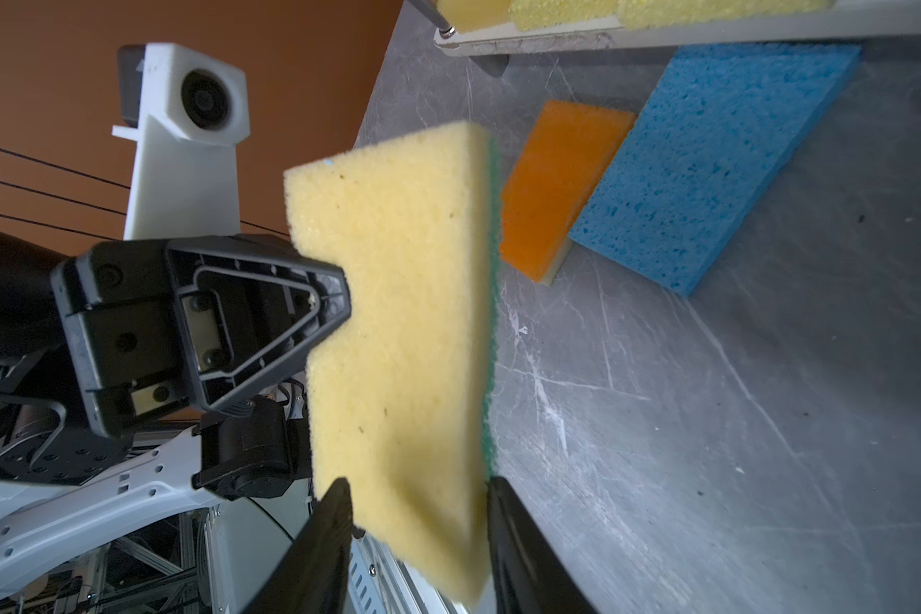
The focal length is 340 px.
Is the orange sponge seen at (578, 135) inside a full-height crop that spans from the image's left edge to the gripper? no
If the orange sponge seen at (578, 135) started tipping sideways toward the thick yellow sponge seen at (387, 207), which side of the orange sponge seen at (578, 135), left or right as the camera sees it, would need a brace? left
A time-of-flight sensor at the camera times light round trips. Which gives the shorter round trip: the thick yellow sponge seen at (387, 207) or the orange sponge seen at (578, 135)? the thick yellow sponge
